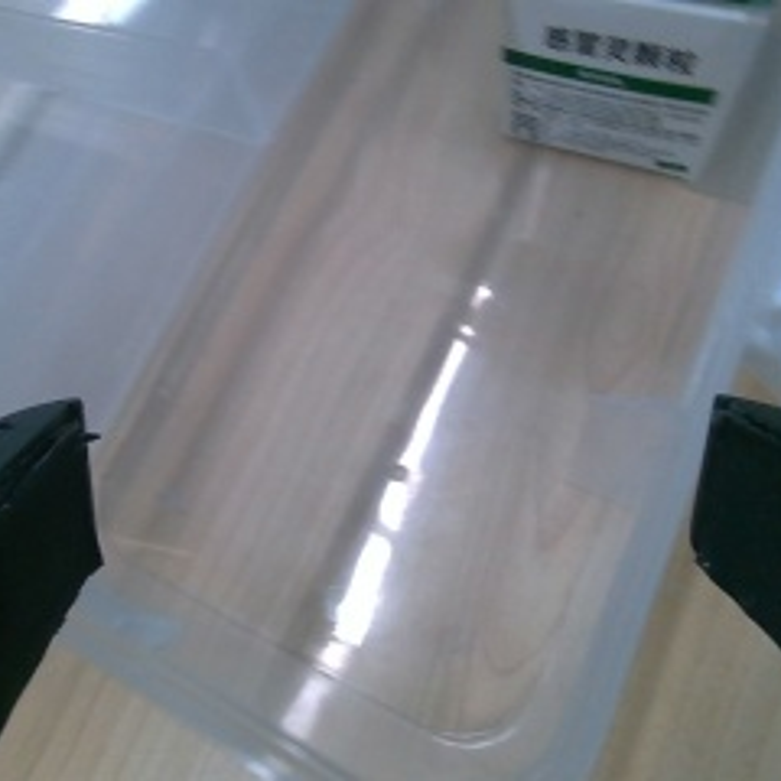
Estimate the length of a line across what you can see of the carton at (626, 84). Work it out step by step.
Real size ~ 7.6 cm
Edge pixels: (506, 71), (735, 97)
Size in pixels = sqrt((735 - 506)**2 + (97 - 71)**2) = 230 px
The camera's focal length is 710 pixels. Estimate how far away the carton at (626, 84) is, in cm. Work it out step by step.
Depth = focal length * real size / size in pixels = 710 * 7.6 / 230 = 23.5 cm
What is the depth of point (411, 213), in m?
0.287
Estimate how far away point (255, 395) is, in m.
0.278
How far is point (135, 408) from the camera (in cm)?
28.9
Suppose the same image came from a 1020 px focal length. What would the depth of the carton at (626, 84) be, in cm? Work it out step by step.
Depth = focal length * real size / size in pixels = 1020 * 7.6 / 230 = 33.7 cm
